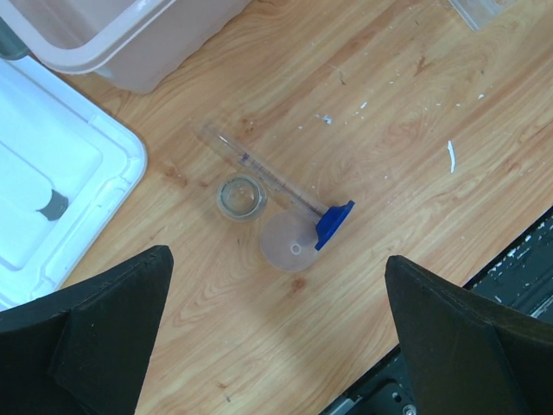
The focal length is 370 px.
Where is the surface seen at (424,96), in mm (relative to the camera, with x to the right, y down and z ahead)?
(156, -117, 391)

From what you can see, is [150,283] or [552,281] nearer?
[150,283]

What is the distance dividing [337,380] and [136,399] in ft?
1.016

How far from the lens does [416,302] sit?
11.5cm

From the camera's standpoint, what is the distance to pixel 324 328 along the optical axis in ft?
1.260

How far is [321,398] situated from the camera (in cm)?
38.2

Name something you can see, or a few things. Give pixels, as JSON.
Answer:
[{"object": "clear tube", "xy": [260, 169]}]

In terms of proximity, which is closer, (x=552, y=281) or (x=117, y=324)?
(x=117, y=324)

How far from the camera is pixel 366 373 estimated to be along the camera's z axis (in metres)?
0.385

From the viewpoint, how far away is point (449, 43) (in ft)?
1.289

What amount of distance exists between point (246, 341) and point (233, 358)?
2.2 centimetres

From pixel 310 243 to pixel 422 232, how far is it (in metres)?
0.117

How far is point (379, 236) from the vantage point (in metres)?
0.387

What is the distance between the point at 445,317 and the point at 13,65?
18.08 inches

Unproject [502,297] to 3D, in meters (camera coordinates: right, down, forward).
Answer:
(0.237, 0.095, 0.386)

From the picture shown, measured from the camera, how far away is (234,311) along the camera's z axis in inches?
15.10

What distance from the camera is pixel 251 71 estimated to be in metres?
0.389

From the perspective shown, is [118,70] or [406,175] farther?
[406,175]
